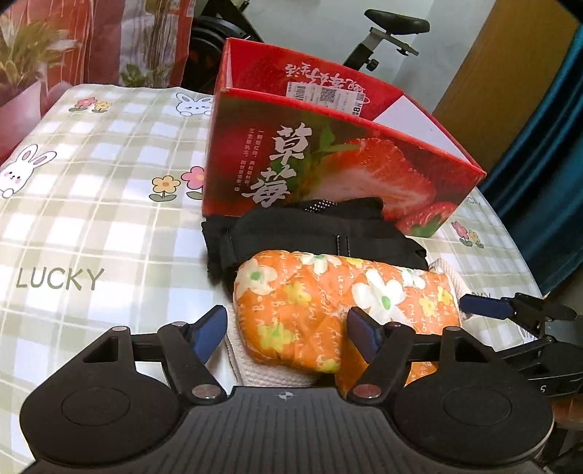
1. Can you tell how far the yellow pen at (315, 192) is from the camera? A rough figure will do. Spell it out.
Yellow pen not visible.
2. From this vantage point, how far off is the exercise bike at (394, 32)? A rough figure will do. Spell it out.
Six hundred ninety-three millimetres.
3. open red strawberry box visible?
Yep.
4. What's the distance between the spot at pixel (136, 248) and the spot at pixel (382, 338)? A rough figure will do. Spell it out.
Two hundred four millimetres.
